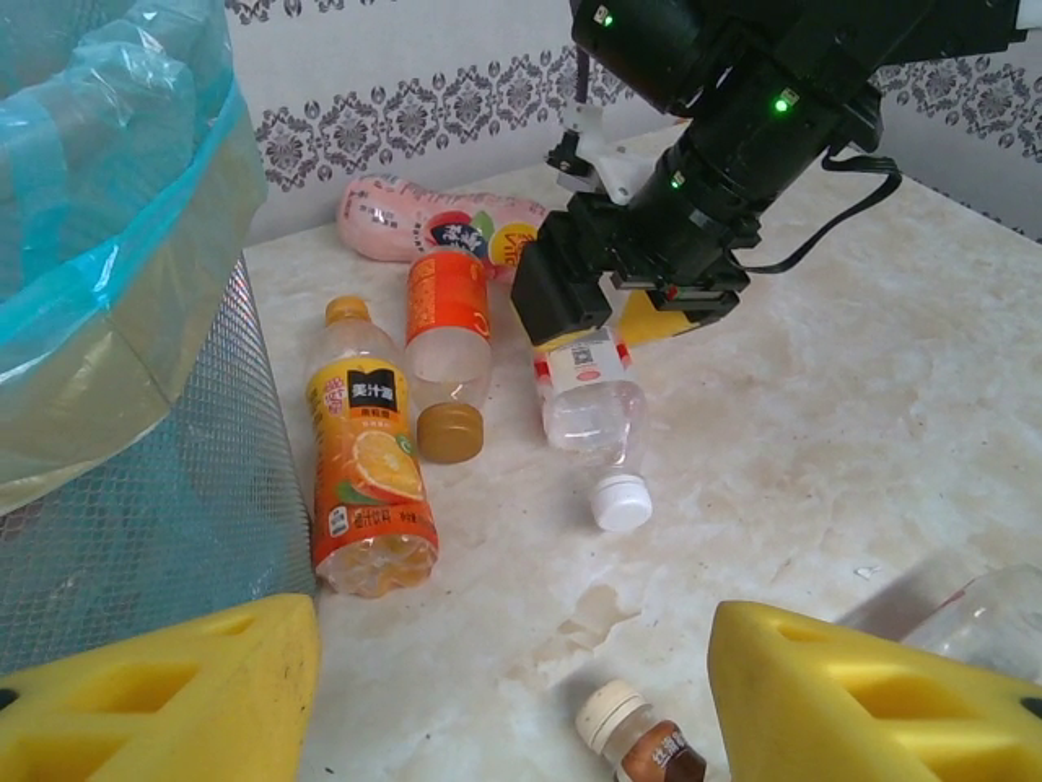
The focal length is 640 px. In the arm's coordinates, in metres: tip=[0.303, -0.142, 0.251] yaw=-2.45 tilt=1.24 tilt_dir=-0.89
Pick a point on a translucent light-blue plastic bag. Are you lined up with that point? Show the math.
Translucent light-blue plastic bag: pixel (122, 155)
Going straight down, the gripper lands: below the picture
Gap right in the picture ≈ -0.073 m
Gap up in the picture ≈ 0.068 m
Picture right, in the arm's axes = (cos(yaw), sin(yaw)) = (cos(-2.45), sin(-2.45)) = (-0.770, -0.638)
Picture up, in the arm's axes = (-sin(yaw), cos(yaw)) = (0.638, -0.770)
Move = gap right × picture right + gap up × picture up = -0.073 × (-0.770, -0.638) + 0.068 × (0.638, -0.770) = (0.100, -0.006) m
Goal = tip + move = (0.303, -0.142) + (0.100, -0.006) = (0.403, -0.148) m
Distance to move = √(0.100² + (-0.006)²) = 0.100 m
Lined up (within 0.02 m)? 0.100 ≥ 0.02, so no
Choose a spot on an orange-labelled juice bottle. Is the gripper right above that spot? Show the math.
Orange-labelled juice bottle: pixel (372, 473)
Going straight down, the gripper lands: below the picture
Gap right in the picture ≈ -0.066 m
Gap up in the picture ≈ 0.161 m
Picture right, in the arm's axes = (cos(yaw), sin(yaw)) = (cos(-2.45), sin(-2.45)) = (-0.770, -0.638)
Picture up, in the arm's axes = (-sin(yaw), cos(yaw)) = (0.638, -0.770)
Move = gap right × picture right + gap up × picture up = -0.066 × (-0.770, -0.638) + 0.161 × (0.638, -0.770) = (0.154, -0.082) m
Goal = tip + move = (0.303, -0.142) + (0.154, -0.082) = (0.457, -0.224) m
Distance to move = √(0.154² + (-0.082)²) = 0.174 m
Lined up (within 0.02 m)? 0.174 ≥ 0.02, so no
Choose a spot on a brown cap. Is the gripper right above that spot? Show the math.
Brown cap: pixel (450, 434)
Going straight down, the gripper lands: below the picture
Gap right in the picture ≈ -0.030 m
Gap up in the picture ≈ 0.209 m
Picture right, in the arm's axes = (cos(yaw), sin(yaw)) = (cos(-2.45), sin(-2.45)) = (-0.770, -0.638)
Picture up, in the arm's axes = (-sin(yaw), cos(yaw)) = (0.638, -0.770)
Move = gap right × picture right + gap up × picture up = -0.030 × (-0.770, -0.638) + 0.209 × (0.638, -0.770) = (0.156, -0.142) m
Goal = tip + move = (0.303, -0.142) + (0.156, -0.142) = (0.459, -0.284) m
Distance to move = √(0.156² + (-0.142)²) = 0.211 m
Lined up (within 0.02 m)? 0.211 ≥ 0.02, so no
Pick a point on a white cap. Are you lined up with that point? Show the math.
White cap: pixel (622, 504)
Going straight down, the gripper lands: below the picture
Gap right in the picture ≈ 0.067 m
Gap up in the picture ≈ 0.163 m
Picture right, in the arm's axes = (cos(yaw), sin(yaw)) = (cos(-2.45), sin(-2.45)) = (-0.770, -0.638)
Picture up, in the arm's axes = (-sin(yaw), cos(yaw)) = (0.638, -0.770)
Move = gap right × picture right + gap up × picture up = 0.067 × (-0.770, -0.638) + 0.163 × (0.638, -0.770) = (0.052, -0.168) m
Goal = tip + move = (0.303, -0.142) + (0.052, -0.168) = (0.355, -0.310) m
Distance to move = √(0.052² + (-0.168)²) = 0.176 m
Lined up (within 0.02 m)? 0.176 ≥ 0.02, so no
